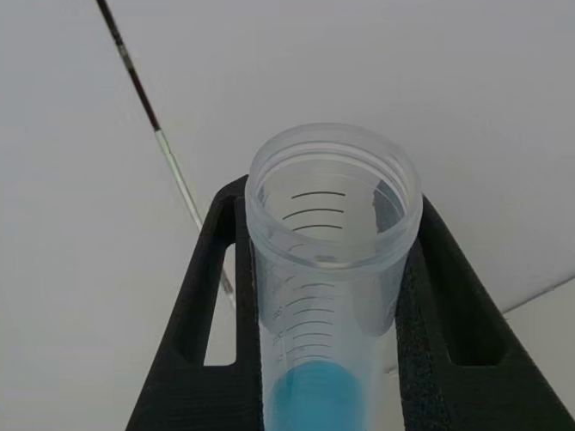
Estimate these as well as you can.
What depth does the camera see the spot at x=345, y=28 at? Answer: 29.0 centimetres
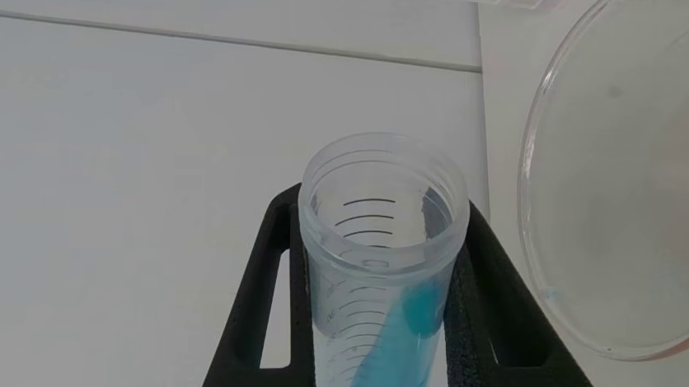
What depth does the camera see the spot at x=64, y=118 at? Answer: 35.4 centimetres
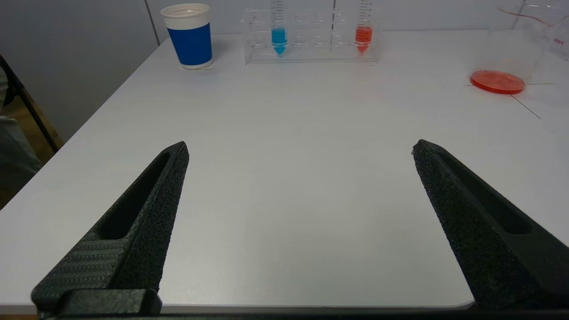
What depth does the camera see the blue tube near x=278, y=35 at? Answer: 49.9 centimetres
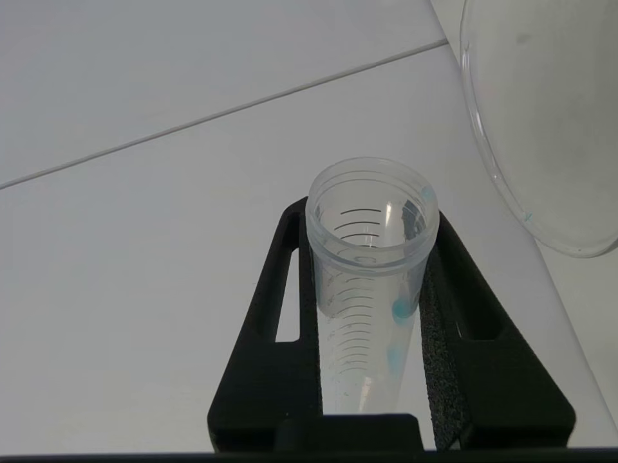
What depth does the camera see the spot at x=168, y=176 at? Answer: 39.8 centimetres
